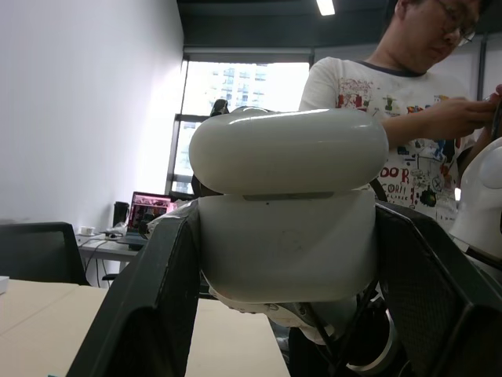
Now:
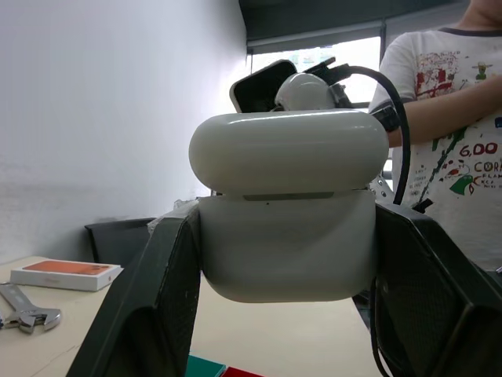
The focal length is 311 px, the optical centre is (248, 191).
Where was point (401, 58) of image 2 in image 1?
[326, 78]
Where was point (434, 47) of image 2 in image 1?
[352, 74]
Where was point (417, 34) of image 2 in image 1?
[338, 60]
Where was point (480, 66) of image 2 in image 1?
[388, 98]
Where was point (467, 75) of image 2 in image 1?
[379, 104]
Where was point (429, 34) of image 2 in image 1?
[347, 62]
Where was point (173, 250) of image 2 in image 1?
on the gripper
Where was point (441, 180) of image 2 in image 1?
hidden
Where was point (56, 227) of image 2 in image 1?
out of view
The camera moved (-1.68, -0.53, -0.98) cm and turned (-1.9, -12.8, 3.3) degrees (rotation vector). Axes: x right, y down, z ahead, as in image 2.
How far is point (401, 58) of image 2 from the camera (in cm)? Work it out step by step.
In image 1: (326, 78)
Lens distortion: small
With the camera's turn undone = (326, 78) rotated by (1.9, 12.8, -3.3) degrees = (399, 49)
Disparity in y = 49 - 58 = -9 px, too small to triangulate
Estimated depth ≈ 72.9 cm
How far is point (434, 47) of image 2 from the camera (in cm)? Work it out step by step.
In image 1: (352, 74)
Lens distortion: small
With the camera's turn undone = (352, 74) rotated by (1.9, 12.8, -3.3) degrees = (431, 40)
Disparity in y = 40 - 47 = -7 px, too small to triangulate
Estimated depth ≈ 70.3 cm
